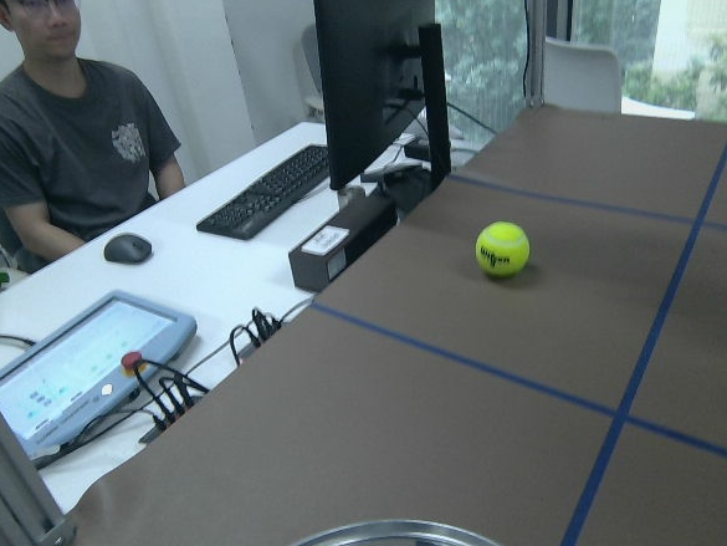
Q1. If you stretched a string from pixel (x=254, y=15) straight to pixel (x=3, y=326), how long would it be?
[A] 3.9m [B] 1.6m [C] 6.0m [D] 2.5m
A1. [B]

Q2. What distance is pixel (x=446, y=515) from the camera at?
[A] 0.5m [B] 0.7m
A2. [A]

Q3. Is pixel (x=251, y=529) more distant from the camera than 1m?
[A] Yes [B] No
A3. [B]

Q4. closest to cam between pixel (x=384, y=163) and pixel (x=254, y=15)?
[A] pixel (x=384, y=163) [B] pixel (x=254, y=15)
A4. [A]

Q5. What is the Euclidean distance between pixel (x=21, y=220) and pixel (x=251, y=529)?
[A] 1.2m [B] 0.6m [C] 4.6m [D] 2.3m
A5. [A]

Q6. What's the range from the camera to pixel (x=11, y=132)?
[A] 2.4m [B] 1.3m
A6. [B]

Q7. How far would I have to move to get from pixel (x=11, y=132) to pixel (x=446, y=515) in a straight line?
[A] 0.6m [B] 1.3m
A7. [B]

